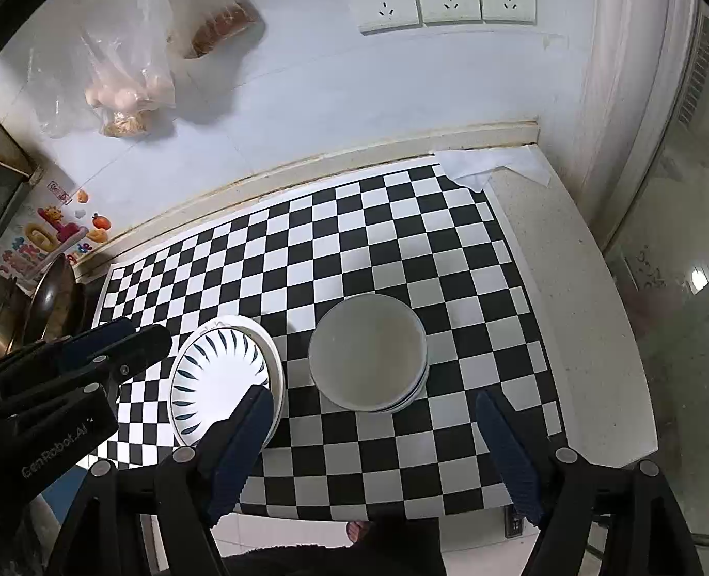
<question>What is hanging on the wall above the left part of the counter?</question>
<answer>Clear plastic bags with things inside them are hanging there.</answer>
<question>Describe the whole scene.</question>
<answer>A counter with a black and white checkered covering stands against a pale wall, with a patterned plate and a round, light-colored bowl on it. Dark robot arms or grippers reach in from the bottom and left, and plastic bags hang on the wall near some colorful food stickers. White outlets are on the wall at the top, and someone's dark-clothed leg is partly visible at the bottom.</answer>
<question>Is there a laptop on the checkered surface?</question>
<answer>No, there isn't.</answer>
<question>Need depth of the point seen at 572,285 from the camera.</question>
<answer>341 mm</answer>
